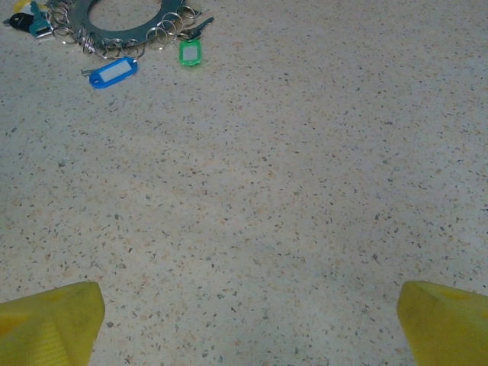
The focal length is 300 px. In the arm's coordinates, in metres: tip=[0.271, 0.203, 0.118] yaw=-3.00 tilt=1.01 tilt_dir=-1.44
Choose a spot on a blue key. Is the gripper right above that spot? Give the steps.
Blue key: pixel (115, 72)
Spot straight below the gripper: (246, 331)
Gap right in the picture ~ -0.129 m
Gap up in the picture ~ 0.230 m
Picture right, in the arm's axes = (cos(yaw), sin(yaw)) = (cos(-3.00), sin(-3.00)) = (-0.990, -0.141)
Picture up, in the arm's axes = (-sin(yaw), cos(yaw)) = (0.141, -0.990)
Move = gap right * picture right + gap up * picture up = -0.129 * (-0.990, -0.141) + 0.230 * (0.141, -0.990) = (0.160, -0.210) m
Goal = tip + move = (0.271, 0.203) + (0.160, -0.210) = (0.431, -0.007) m
Distance to move = sqrt(0.160**2 + (-0.210)**2) = 0.264 m
Lined up (within 0.02 m)? 0.264 >= 0.02, so no
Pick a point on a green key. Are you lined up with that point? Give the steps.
Green key: pixel (188, 52)
Spot straight below the gripper: (246, 331)
Gap right in the picture ~ -0.059 m
Gap up in the picture ~ 0.261 m
Picture right, in the arm's axes = (cos(yaw), sin(yaw)) = (cos(-3.00), sin(-3.00)) = (-0.990, -0.141)
Picture up, in the arm's axes = (-sin(yaw), cos(yaw)) = (0.141, -0.990)
Move = gap right * picture right + gap up * picture up = -0.059 * (-0.990, -0.141) + 0.261 * (0.141, -0.990) = (0.095, -0.250) m
Goal = tip + move = (0.271, 0.203) + (0.095, -0.250) = (0.366, -0.047) m
Distance to move = sqrt(0.095**2 + (-0.250)**2) = 0.267 m
Lined up (within 0.02 m)? 0.267 >= 0.02, so no
